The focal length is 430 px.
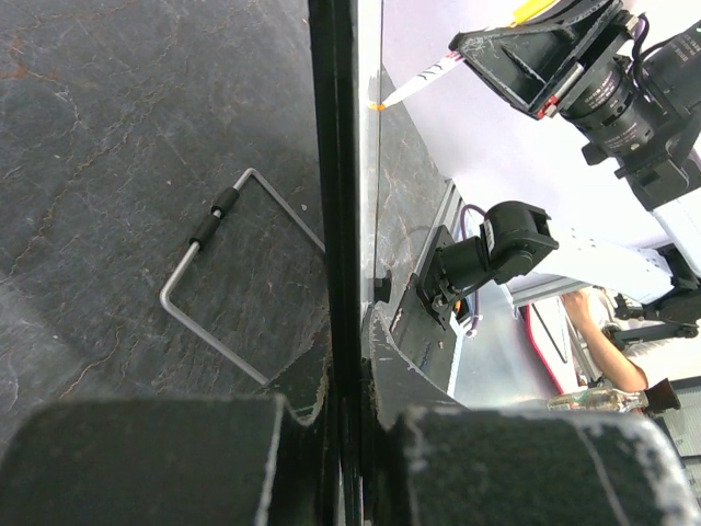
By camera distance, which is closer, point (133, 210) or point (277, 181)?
point (133, 210)

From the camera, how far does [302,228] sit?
14.59 inches

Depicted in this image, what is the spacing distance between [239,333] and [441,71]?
0.835ft

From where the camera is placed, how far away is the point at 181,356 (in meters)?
0.233

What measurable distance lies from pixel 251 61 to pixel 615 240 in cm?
75.0

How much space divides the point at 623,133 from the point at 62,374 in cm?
45.3

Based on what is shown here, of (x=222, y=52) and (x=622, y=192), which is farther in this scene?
(x=622, y=192)

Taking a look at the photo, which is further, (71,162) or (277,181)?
(277,181)

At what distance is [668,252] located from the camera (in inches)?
22.73

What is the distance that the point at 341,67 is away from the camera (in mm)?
56

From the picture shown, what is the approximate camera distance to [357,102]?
0.197ft

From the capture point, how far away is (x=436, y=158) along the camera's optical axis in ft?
2.709

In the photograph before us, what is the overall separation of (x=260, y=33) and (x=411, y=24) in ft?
1.295

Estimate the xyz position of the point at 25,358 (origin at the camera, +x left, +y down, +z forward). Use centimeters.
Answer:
(13.6, 3.9, 17.5)

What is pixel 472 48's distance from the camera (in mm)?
333

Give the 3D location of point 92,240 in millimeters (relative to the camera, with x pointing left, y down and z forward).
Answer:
(133, -12, 214)

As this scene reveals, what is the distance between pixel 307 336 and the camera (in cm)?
32.7
